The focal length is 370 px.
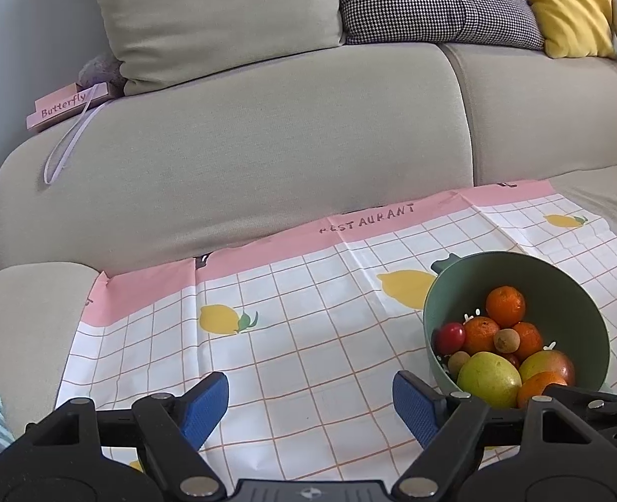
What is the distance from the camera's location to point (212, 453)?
0.303 metres

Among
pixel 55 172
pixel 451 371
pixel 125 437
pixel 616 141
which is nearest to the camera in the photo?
pixel 125 437

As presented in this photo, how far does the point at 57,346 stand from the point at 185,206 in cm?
30.6

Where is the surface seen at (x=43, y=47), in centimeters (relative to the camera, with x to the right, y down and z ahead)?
(-55.0, -44.8, 55.0)

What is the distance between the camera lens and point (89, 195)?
0.568 meters

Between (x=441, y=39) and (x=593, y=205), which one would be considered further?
(x=441, y=39)

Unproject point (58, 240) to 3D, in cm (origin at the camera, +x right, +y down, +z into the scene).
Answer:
(-45.6, -3.0, 57.4)

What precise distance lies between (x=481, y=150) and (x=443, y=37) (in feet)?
0.816

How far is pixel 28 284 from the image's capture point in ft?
1.691

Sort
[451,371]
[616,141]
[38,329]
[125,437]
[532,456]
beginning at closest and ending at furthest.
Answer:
[532,456]
[125,437]
[451,371]
[38,329]
[616,141]

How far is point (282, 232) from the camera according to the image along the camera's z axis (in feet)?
2.010

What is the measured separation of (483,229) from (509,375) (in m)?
0.300

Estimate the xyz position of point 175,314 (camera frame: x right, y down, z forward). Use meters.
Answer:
(-0.181, 0.084, 0.482)

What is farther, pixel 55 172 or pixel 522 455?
pixel 55 172

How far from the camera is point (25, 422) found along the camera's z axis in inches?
12.83

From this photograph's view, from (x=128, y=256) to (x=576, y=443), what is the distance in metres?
0.668

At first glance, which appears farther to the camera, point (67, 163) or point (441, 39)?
point (441, 39)

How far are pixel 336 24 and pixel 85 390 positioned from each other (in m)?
0.741

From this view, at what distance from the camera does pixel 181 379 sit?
0.390 meters

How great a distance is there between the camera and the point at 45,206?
1.817ft

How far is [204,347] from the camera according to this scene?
1.382 feet

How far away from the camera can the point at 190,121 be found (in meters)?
0.578

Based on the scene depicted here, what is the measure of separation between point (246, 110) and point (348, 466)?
1.765 ft
